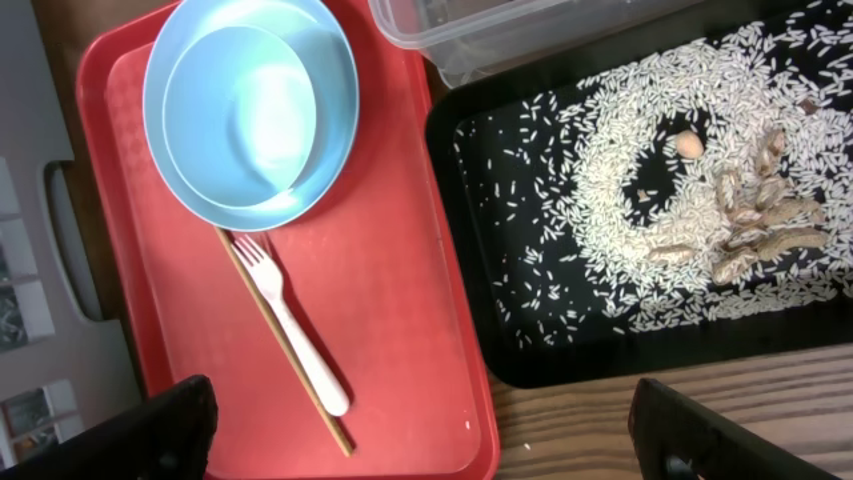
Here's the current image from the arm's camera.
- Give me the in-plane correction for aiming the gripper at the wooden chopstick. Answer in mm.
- Adjust 77 millimeters to the left and 200 millimeters down.
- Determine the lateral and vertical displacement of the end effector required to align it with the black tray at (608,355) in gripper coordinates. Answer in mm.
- The in-plane displacement from the gripper axis to the black tray at (608,355) amounts to 117 millimeters to the right and 109 millimeters down.
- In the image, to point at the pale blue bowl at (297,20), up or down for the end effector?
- It has to go up to point at the pale blue bowl at (297,20).
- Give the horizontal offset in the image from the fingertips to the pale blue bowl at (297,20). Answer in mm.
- 90 millimeters to the left, roughly.
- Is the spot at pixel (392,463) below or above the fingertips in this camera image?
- In the camera image, the spot at pixel (392,463) is below the fingertips.
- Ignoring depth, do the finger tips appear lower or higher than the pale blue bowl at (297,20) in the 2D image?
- The finger tips are lower in the 2D image.
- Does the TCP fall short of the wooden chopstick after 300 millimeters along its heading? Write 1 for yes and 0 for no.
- 0
